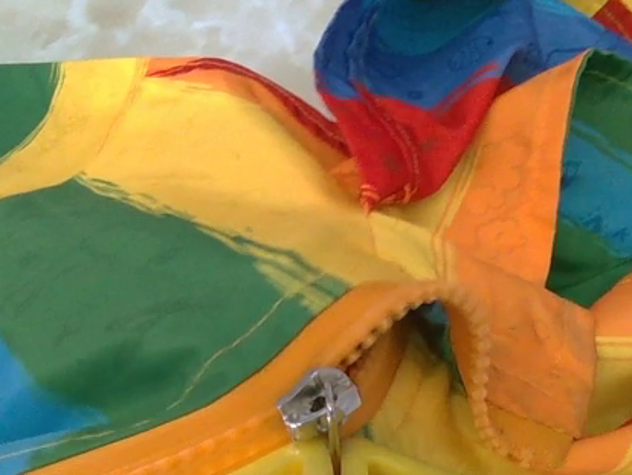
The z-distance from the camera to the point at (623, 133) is 22.1cm.
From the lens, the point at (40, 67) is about 31.3cm away.
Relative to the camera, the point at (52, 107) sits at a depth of 31.4cm.
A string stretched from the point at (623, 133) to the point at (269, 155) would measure 13.7cm.
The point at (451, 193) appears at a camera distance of 22.1cm.
